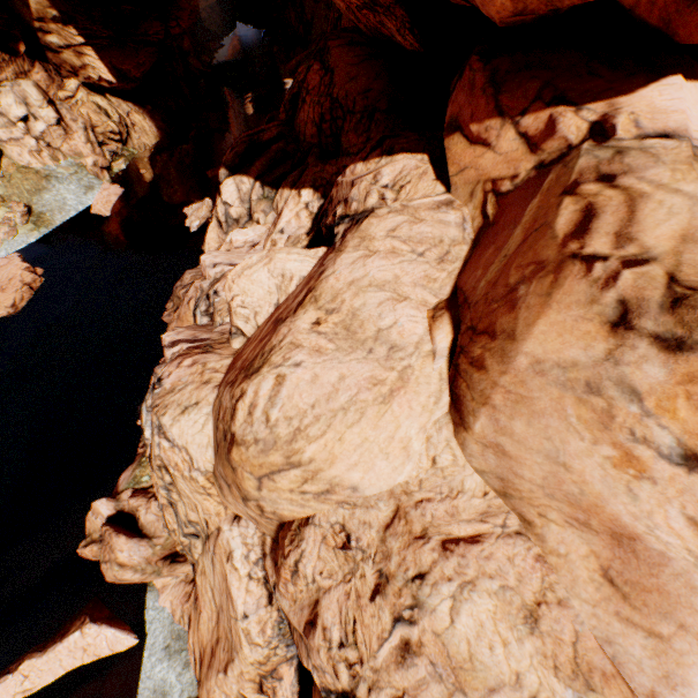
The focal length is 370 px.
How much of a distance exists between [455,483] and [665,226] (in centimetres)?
437

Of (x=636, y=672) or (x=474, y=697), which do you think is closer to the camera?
(x=474, y=697)

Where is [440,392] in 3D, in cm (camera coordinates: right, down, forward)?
(151, 72, 617)

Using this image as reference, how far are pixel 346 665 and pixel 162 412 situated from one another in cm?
604

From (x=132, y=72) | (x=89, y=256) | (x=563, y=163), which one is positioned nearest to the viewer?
(x=563, y=163)

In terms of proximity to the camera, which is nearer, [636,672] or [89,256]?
[636,672]

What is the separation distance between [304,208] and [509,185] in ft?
29.6

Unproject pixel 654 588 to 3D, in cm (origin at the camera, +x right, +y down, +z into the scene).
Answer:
(364, 286, 449)

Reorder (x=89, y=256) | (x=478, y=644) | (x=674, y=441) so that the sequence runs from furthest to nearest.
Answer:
1. (x=89, y=256)
2. (x=478, y=644)
3. (x=674, y=441)

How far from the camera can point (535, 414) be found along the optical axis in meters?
4.90

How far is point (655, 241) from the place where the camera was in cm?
458

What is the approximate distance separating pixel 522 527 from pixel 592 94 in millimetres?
7458

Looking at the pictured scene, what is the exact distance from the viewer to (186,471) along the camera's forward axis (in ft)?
25.8

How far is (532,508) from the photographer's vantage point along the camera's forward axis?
534cm

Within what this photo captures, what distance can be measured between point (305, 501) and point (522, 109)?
8.27 m

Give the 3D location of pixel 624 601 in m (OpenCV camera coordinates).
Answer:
(3.45, 3.16, 4.71)

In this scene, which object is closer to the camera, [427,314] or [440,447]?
[440,447]

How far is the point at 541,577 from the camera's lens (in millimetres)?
5024

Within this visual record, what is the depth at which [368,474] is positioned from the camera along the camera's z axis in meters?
5.80

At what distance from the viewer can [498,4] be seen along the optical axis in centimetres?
649

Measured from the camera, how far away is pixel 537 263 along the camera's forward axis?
16.9 feet

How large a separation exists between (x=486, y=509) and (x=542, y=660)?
5.70 ft

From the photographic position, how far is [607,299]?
4314mm
